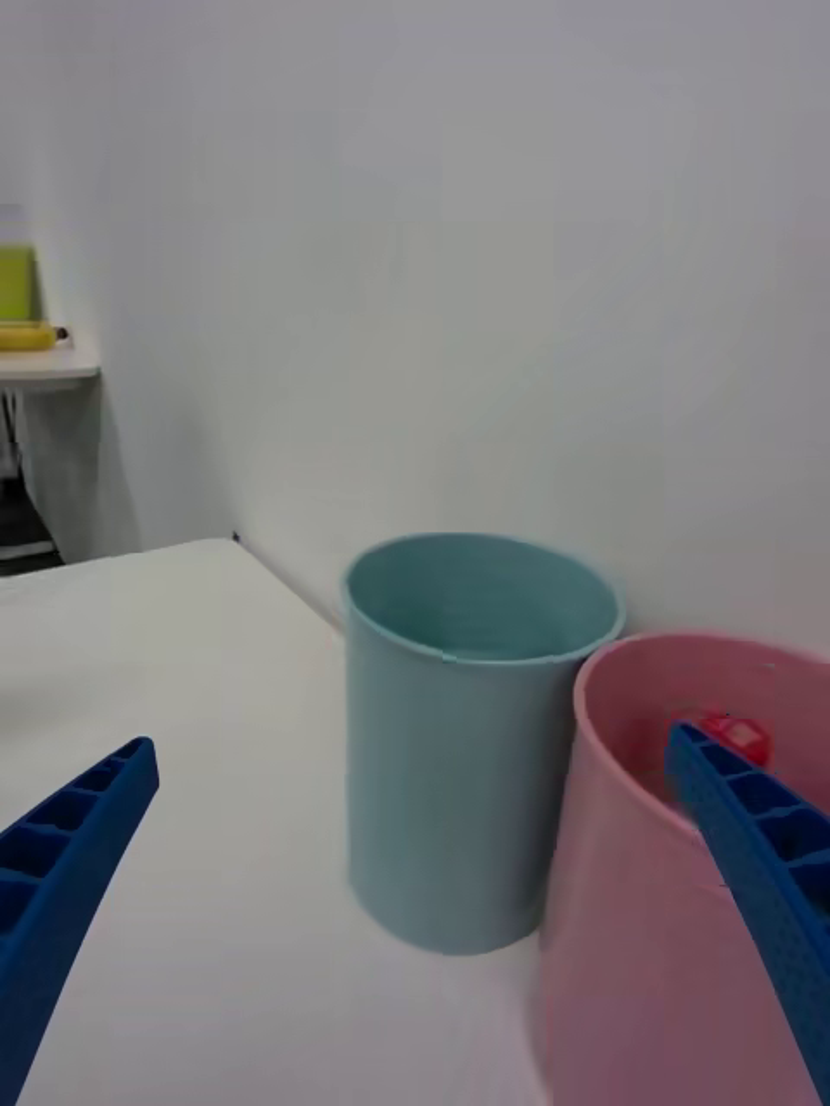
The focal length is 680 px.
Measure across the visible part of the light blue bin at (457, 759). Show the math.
Physical size ≈ 26.6 cm
Opposite edges: (390, 932), (502, 538)
Apparent size = √((502 − 390)² + (932 − 538)²) = 410 px
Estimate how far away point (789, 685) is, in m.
0.349
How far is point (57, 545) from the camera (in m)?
2.607
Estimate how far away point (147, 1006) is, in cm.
38.0
